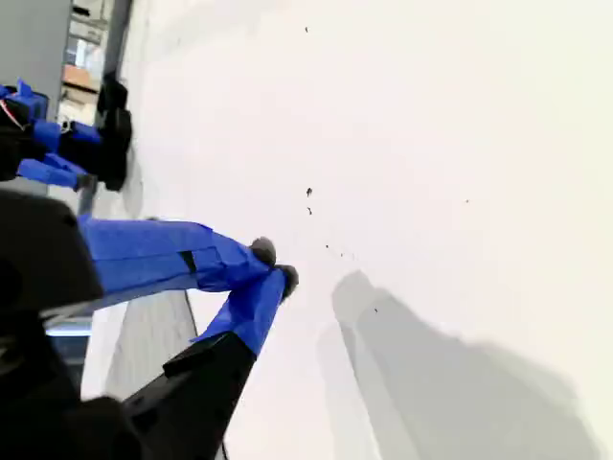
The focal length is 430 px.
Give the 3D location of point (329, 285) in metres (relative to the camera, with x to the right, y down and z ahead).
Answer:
(0.007, 0.021, 0.160)

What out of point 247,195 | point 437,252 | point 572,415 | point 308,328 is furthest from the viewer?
point 247,195

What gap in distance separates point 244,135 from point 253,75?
3.6 centimetres

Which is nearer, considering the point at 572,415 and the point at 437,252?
the point at 572,415

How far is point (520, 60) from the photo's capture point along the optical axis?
106 mm

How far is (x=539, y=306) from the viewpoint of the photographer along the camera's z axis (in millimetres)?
95

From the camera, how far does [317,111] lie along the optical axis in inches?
7.25

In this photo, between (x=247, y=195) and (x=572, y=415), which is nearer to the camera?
(x=572, y=415)

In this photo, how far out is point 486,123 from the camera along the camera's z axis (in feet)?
0.37

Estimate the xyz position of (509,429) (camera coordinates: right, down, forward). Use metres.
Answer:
(0.044, 0.045, 0.097)

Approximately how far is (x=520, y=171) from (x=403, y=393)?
2.67 inches

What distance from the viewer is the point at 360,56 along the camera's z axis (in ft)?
0.54

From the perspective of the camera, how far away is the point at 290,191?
0.19 m

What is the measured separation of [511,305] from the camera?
100mm

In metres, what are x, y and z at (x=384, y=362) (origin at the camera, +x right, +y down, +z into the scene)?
(0.023, 0.040, 0.131)

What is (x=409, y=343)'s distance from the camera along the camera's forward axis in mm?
124

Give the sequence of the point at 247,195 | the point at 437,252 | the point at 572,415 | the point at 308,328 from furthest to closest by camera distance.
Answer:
the point at 247,195 > the point at 308,328 > the point at 437,252 > the point at 572,415

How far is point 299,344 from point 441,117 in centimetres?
9.9

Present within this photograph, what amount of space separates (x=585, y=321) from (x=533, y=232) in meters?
0.02

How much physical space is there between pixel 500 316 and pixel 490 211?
1.01 inches

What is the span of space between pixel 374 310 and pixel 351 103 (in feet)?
0.26

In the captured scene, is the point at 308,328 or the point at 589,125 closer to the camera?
the point at 589,125

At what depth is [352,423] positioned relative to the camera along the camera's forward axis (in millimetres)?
139
